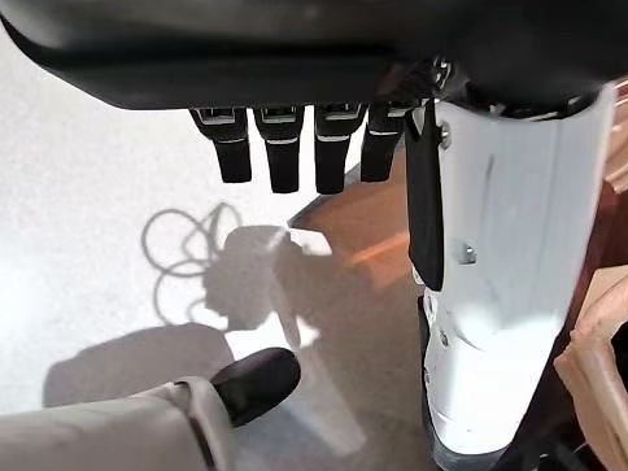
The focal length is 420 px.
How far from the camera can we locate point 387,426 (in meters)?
0.504

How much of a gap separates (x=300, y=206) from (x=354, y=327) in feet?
0.556

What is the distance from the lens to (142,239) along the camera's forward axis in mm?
507

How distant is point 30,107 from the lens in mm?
526

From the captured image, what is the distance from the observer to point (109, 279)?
1.598 ft

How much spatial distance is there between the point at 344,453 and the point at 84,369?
0.302 metres

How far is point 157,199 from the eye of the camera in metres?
0.525

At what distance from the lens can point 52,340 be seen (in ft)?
1.511

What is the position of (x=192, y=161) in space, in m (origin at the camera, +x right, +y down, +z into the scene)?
(-0.161, -0.098, 0.549)

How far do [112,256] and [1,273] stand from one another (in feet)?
0.388

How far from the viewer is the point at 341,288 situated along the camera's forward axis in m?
0.536

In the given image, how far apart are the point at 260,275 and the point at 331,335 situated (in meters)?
0.114

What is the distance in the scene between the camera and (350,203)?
57.1 centimetres

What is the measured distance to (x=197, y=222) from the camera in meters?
0.526

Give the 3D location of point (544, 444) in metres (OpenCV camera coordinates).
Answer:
(0.126, 0.115, 0.240)

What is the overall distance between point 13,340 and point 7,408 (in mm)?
68

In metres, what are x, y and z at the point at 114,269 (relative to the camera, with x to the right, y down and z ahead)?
(-0.235, 0.039, 0.491)

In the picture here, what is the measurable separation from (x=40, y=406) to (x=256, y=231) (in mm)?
298
